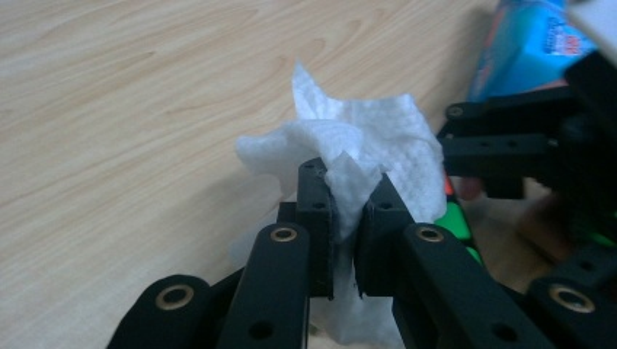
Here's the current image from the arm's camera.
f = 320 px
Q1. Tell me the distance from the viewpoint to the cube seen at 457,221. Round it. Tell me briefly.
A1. Around 0.10 metres.

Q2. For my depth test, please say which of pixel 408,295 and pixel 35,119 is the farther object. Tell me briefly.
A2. The more distant is pixel 35,119.

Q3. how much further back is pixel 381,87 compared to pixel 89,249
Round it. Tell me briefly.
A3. Close to 0.09 metres.

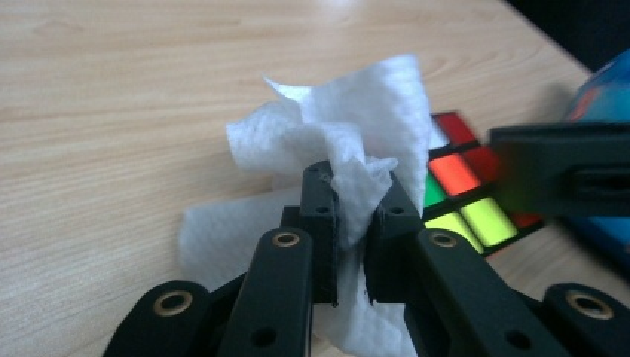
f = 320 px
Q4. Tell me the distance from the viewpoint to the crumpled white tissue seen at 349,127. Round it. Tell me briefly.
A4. Around 0.09 metres.

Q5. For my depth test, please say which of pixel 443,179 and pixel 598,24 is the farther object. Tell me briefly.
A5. The more distant is pixel 598,24.

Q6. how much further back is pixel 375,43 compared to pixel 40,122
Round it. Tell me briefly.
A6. Close to 0.12 metres.

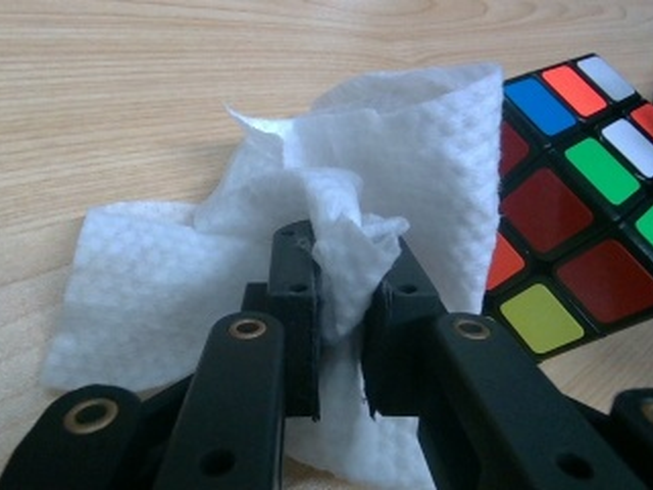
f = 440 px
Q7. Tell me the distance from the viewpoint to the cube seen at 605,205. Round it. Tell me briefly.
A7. Around 0.11 metres.

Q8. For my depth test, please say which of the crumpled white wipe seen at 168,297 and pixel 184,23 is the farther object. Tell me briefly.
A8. The more distant is pixel 184,23.

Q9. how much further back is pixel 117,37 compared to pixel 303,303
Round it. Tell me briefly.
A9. Close to 0.07 metres.

